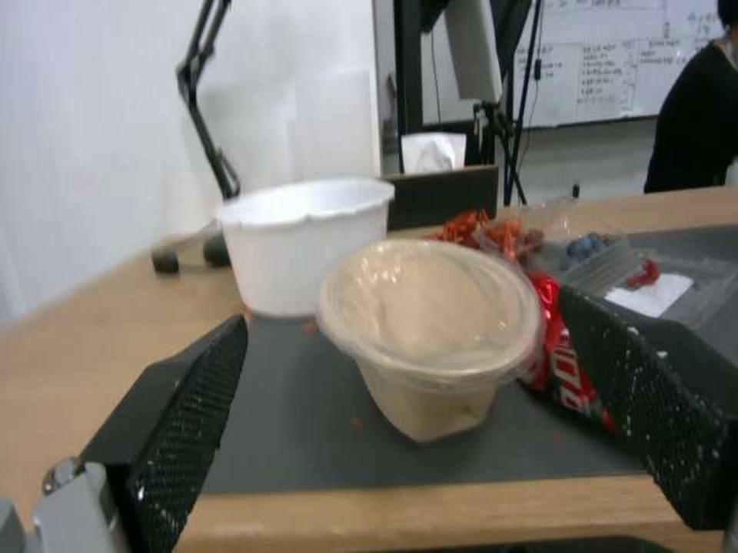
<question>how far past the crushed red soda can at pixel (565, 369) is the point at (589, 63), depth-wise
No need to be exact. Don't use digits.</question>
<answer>two hundred twelve centimetres</answer>
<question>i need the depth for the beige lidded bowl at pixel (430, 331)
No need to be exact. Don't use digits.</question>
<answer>twenty-seven centimetres</answer>
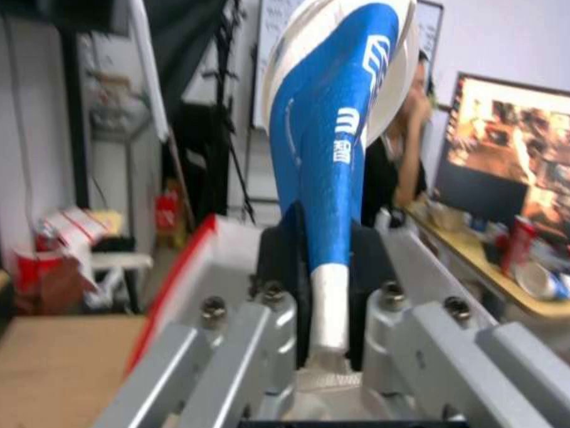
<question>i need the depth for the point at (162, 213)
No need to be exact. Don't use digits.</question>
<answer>two hundred forty-two centimetres</answer>
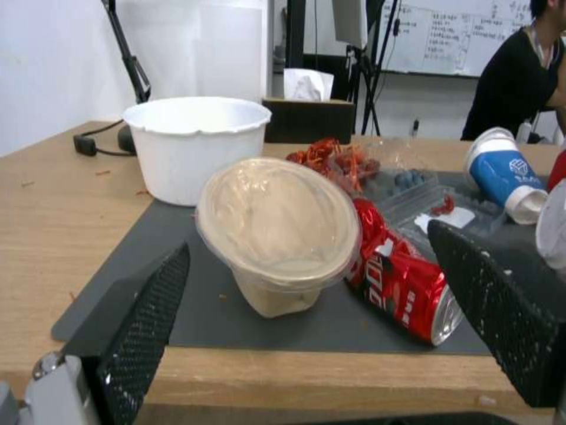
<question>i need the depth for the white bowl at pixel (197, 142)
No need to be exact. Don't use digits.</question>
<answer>thirty-seven centimetres</answer>
